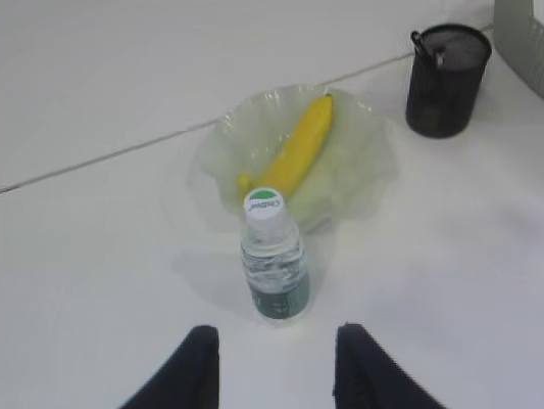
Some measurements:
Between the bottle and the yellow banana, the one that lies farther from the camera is the yellow banana.
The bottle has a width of 5 centimetres.
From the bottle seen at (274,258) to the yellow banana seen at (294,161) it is 20 centimetres.
